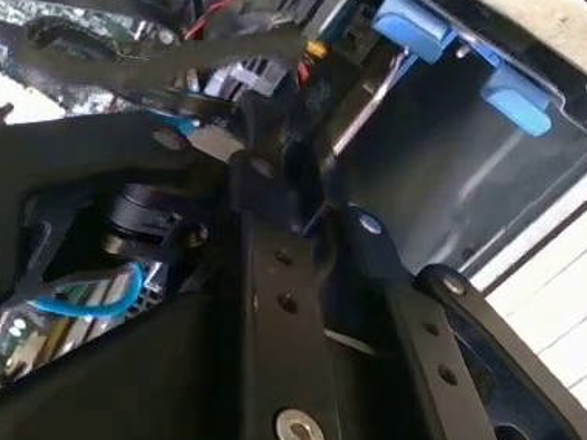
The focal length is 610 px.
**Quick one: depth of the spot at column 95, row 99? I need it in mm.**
299 mm

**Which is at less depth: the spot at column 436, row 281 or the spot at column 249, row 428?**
the spot at column 249, row 428

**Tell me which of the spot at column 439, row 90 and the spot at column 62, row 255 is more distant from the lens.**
the spot at column 439, row 90

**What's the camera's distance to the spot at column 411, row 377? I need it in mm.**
88 mm

